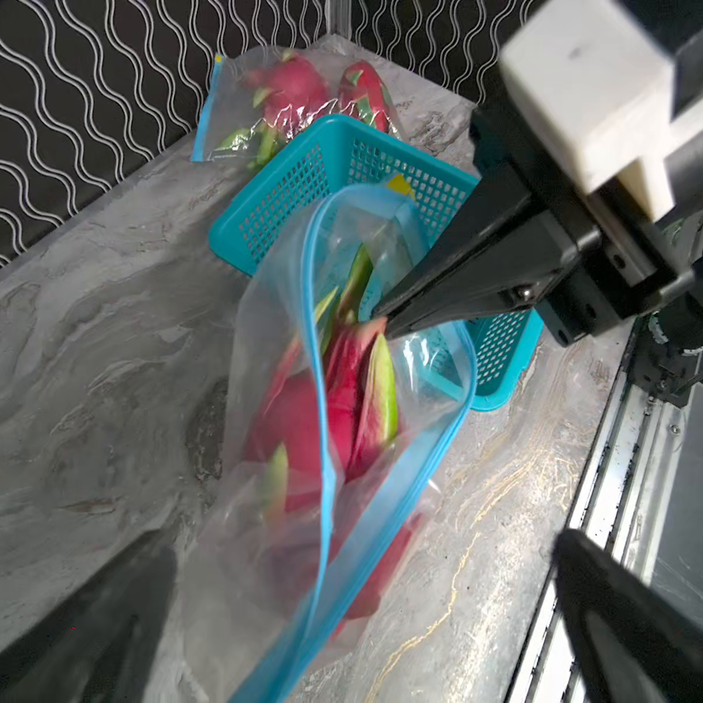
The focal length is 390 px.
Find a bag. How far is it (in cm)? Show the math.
Pixel: (275, 89)
Edges: (200, 119), (382, 81)
Apparent size = sqrt((382 - 200)^2 + (119 - 81)^2) = 186 px
Real size ≈ 27.1 cm
Depth = focal length * real size / apparent size = 390 * 27.1 / 186 = 56.8 cm
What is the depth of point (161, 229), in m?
0.547
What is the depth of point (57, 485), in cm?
39.6
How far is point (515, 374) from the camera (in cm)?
38.0
